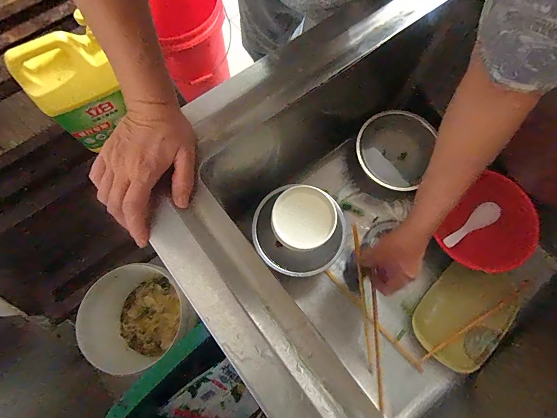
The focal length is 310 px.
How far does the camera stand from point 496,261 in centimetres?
54.3

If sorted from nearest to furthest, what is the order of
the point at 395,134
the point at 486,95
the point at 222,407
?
the point at 486,95 → the point at 395,134 → the point at 222,407

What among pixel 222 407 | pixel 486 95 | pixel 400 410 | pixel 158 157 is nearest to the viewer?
pixel 158 157

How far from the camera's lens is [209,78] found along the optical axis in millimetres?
1092

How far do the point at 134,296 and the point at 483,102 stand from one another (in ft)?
3.375

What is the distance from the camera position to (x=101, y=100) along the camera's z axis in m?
0.640

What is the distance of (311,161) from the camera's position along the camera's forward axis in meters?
0.625

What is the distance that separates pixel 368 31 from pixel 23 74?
2.021 feet

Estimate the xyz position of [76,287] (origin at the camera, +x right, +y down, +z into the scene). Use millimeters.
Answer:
(-606, 235, 925)

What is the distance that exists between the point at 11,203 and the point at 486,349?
3.807 feet

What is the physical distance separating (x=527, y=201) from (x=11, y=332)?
121.3 centimetres

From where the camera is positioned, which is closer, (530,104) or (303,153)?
(530,104)

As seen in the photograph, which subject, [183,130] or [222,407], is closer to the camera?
[183,130]

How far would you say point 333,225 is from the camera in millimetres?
533

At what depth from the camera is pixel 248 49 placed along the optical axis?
759mm

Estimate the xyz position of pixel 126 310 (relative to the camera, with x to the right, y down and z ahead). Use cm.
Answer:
(-48.3, 32.3, 97.8)

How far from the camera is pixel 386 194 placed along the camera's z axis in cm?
60.4

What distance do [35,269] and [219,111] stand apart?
0.867 metres

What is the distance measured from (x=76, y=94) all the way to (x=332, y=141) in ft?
1.698

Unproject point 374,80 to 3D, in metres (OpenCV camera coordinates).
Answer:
(0.183, -0.245, 0.586)

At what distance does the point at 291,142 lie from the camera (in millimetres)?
608

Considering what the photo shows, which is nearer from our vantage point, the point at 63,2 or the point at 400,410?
the point at 400,410

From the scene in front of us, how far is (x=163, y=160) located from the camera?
0.304 meters
